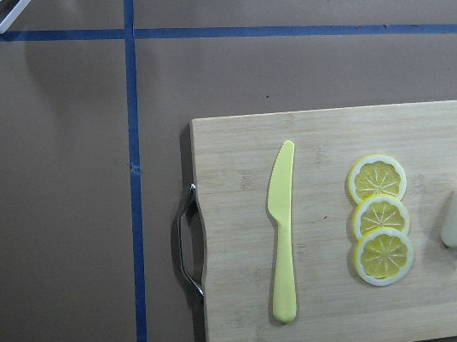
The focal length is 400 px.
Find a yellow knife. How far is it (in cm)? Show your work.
Pixel: (284, 296)
Edge pixels: (280, 148), (282, 322)
Size in the image = √((282 − 280)² + (322 − 148)²) = 174 px
Real size ≈ 16.6 cm
Distance from the camera = focal length × real size / size in the image = 400 × 16.6 / 174 = 38.2 cm
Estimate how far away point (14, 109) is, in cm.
37.6
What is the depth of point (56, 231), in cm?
37.5
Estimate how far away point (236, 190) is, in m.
0.382
